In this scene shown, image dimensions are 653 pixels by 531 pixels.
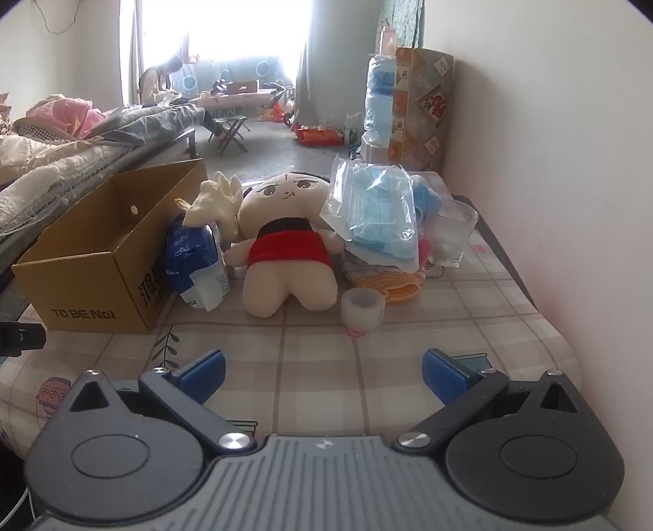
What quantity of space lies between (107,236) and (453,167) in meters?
1.020

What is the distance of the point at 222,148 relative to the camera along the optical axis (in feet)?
7.596

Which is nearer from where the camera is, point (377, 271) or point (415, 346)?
point (415, 346)

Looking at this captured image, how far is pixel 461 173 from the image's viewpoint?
90.9 cm

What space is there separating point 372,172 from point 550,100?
1.469 feet

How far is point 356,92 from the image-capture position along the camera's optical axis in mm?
2382

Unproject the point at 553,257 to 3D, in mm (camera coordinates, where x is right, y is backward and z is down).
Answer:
(449, -490, -22)

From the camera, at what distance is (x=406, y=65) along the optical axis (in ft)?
2.761

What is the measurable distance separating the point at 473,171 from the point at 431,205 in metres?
0.536

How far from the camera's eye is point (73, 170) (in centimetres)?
60.4

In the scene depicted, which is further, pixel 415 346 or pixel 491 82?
pixel 491 82

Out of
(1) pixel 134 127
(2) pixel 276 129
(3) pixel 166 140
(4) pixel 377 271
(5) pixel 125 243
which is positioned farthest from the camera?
(2) pixel 276 129

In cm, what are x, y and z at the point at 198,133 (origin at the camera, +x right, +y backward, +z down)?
(-133.1, -282.0, -139.4)

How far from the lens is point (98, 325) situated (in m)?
0.294

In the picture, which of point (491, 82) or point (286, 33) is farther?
point (286, 33)

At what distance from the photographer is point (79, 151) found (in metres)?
0.654

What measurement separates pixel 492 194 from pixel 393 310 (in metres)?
0.588

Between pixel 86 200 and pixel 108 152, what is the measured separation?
50.6 cm

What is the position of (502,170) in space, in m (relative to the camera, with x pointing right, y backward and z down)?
(0.448, -0.673, -0.247)

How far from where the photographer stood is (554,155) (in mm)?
463

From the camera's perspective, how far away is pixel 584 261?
1.306 ft

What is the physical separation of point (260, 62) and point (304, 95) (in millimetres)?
1471

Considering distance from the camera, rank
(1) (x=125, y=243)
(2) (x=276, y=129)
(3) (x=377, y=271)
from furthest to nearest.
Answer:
(2) (x=276, y=129)
(3) (x=377, y=271)
(1) (x=125, y=243)
